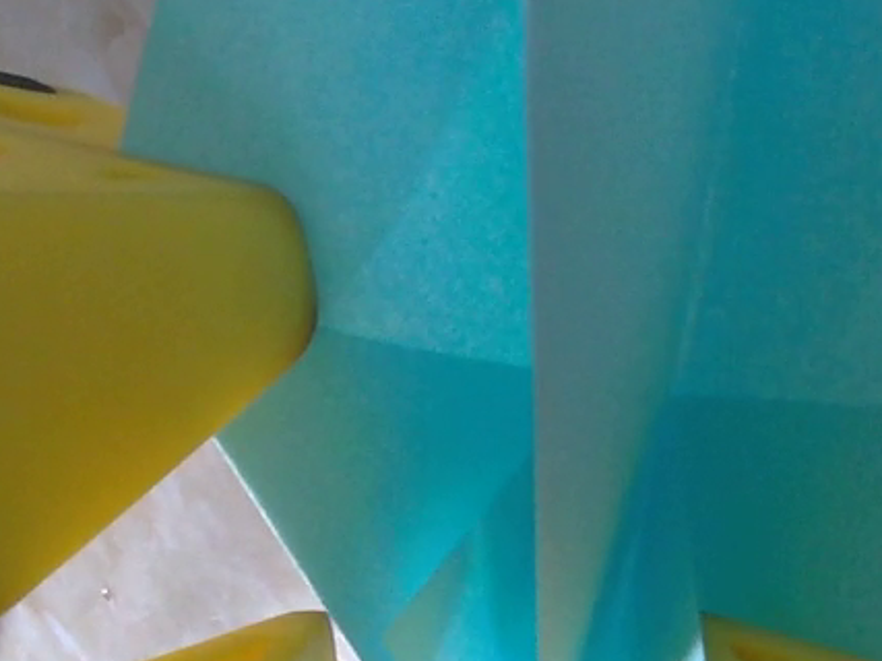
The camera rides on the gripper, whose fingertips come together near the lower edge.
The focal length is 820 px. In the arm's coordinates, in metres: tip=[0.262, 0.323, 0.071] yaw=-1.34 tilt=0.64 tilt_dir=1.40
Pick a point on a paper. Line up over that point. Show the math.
Paper: at (711, 170)
Going straight down, the gripper lands at: (499, 652)
Error right in the picture ≈ 0.018 m
Error up in the picture ≈ 0.054 m
Picture right, in the arm's axes = (cos(yaw), sin(yaw)) = (cos(-1.34), sin(-1.34)) = (0.229, -0.973)
Picture up, in the arm's axes = (-sin(yaw), cos(yaw)) = (0.973, 0.229)
Move = error right · picture right + error up · picture up = 0.018 · (0.229, -0.973) + 0.054 · (0.973, 0.229) = (0.057, -0.005) m
Target = tip + move = (0.262, 0.323) + (0.057, -0.005) = (0.319, 0.318) m
Distance to move = √(0.057² + (-0.005)²) = 0.057 m
Lined up to begin with (within 0.02 m)? 0.057 ≥ 0.02, so no
